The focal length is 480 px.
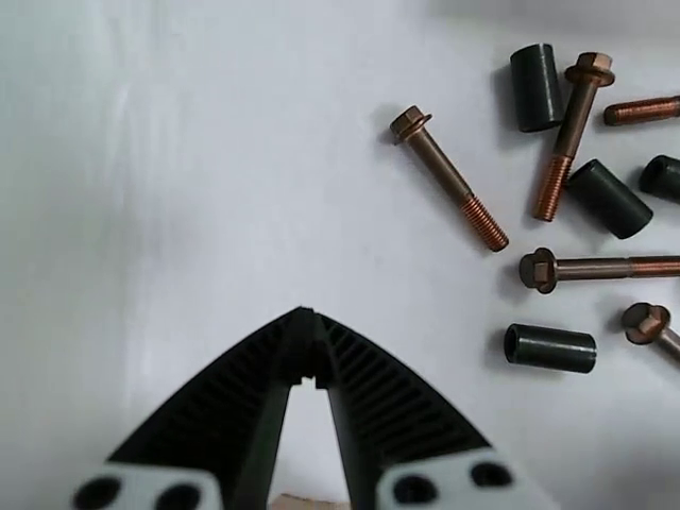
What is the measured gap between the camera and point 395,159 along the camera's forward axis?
0.223 metres

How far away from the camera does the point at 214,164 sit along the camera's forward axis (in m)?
0.223

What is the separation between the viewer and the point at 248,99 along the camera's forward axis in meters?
0.224

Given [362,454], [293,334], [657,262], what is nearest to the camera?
[362,454]

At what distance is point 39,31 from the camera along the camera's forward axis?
0.226 m

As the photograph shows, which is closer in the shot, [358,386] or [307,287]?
[358,386]

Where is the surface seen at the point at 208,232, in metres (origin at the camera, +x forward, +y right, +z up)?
(0.222, -0.061, 0.010)

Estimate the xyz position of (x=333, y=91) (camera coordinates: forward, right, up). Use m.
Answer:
(0.224, -0.003, 0.076)

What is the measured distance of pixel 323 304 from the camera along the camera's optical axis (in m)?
0.221

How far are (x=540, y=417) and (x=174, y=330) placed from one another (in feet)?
0.563

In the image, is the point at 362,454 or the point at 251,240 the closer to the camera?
the point at 362,454

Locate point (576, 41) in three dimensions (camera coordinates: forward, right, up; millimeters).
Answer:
(225, 110, 99)

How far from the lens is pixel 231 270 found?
222 millimetres

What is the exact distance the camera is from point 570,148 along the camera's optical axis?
212 mm

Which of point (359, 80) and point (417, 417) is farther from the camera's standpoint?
point (359, 80)

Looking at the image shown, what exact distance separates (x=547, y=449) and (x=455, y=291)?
3.25 inches

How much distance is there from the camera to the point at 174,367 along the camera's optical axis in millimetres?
221

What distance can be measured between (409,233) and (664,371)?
132 millimetres

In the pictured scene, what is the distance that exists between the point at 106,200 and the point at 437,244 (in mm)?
154

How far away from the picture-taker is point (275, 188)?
223 millimetres

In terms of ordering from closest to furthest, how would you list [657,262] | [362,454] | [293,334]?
[362,454], [293,334], [657,262]

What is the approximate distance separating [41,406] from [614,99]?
0.984ft

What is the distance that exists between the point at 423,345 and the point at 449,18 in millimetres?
153
